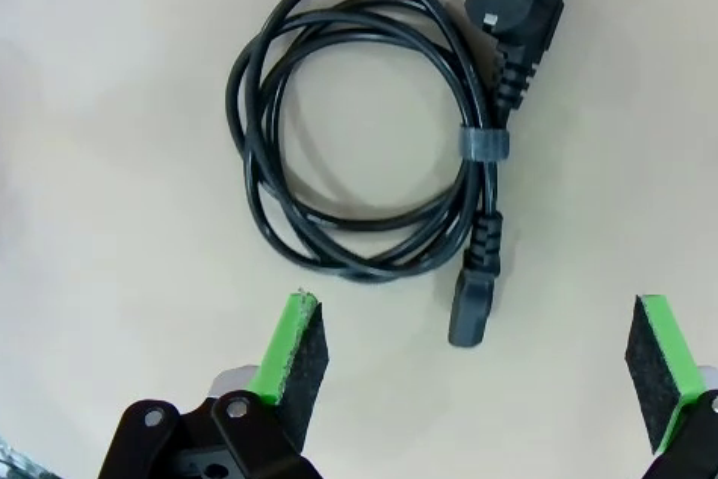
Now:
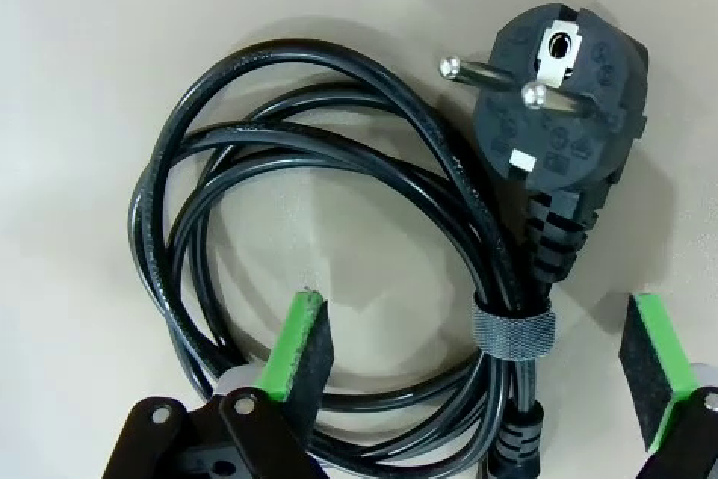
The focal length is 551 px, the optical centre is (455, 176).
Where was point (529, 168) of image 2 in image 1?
[494, 23]
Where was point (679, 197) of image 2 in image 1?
[591, 72]
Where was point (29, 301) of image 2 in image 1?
[106, 167]
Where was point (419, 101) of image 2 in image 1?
[436, 2]
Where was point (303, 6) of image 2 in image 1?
out of view
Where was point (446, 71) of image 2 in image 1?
out of view
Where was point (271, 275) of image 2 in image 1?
[322, 123]
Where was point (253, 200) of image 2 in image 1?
[319, 68]
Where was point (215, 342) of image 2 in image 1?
[270, 179]
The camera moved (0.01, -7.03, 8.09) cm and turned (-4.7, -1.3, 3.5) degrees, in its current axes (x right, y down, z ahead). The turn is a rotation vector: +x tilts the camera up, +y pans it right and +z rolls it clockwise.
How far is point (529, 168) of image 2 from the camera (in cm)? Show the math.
In image 1: (494, 23)
Lens distortion: small
Corrected for the turn = (494, 23) rotated by (4.7, 1.3, -3.5) degrees = (497, -30)
Parallax in y = -30 − 168 = -198 px
Pixels from centre = -30 − 176 = -206 px
Depth = (focal length × move down − pixels from centre × move ahead) ÷ parallax = (551 × (-7.03) − (-206) × 8.09) ÷ (-198) = (-3873.53 − (-1666.54)) ÷ (-198) = -2206.99 ÷ (-198) = 11.1 cm
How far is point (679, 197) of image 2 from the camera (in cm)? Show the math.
In image 1: (591, 72)
Lens distortion: too large to triangulate
Depth by eye ≈ 13.6 cm
